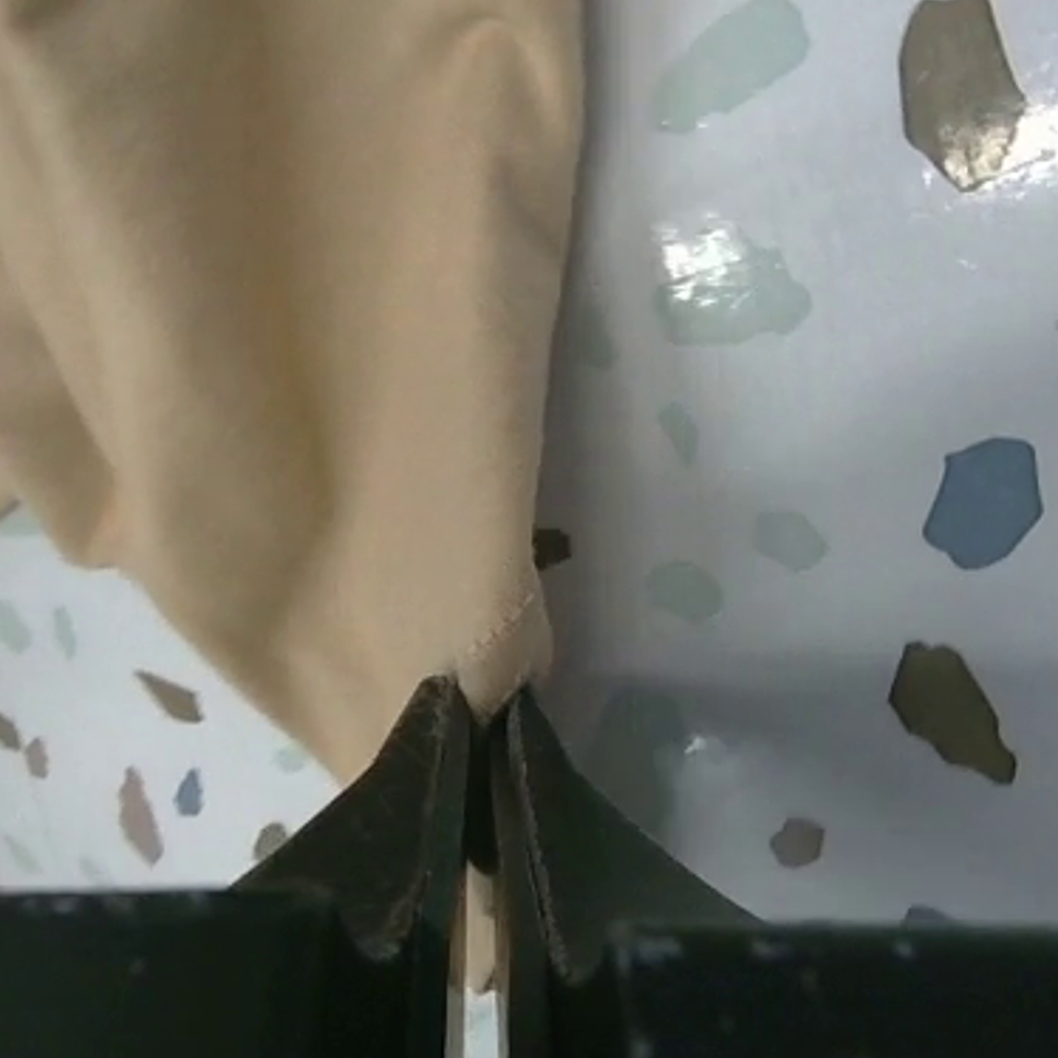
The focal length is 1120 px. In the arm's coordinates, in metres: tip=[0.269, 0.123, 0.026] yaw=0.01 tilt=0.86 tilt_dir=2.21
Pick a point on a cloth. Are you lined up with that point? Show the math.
Cloth: pixel (134, 205)
Spot straight below the gripper: (556, 673)
Offset right in the image ≈ -0.047 m
Offset up in the image ≈ 0.066 m
Image right, in the arm's axes = (cos(yaw), sin(yaw)) = (cos(0.01), sin(0.01)) = (1.000, 0.010)
Image up, in the arm's axes = (-sin(yaw), cos(yaw)) = (-0.010, 1.000)
Move = offset right · image right + offset up · image up = -0.047 · (1.000, 0.010) + 0.066 · (-0.010, 1.000) = (-0.048, 0.066) m
Goal = tip + move = (0.269, 0.123) + (-0.048, 0.066) = (0.221, 0.189) m
Length of the move = √((-0.048)² + 0.066²) = 0.082 m
Lined up (within 0.02 m)? 0.082 ≥ 0.02, so no
